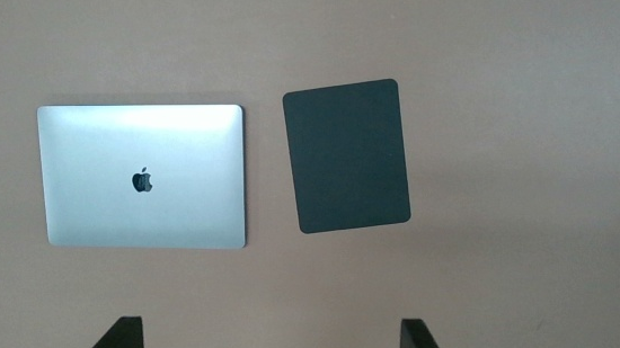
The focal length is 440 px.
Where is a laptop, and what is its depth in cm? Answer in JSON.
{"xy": [139, 176], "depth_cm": 64.4}
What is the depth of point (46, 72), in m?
0.637
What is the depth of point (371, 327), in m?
0.667
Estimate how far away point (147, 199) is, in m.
0.649
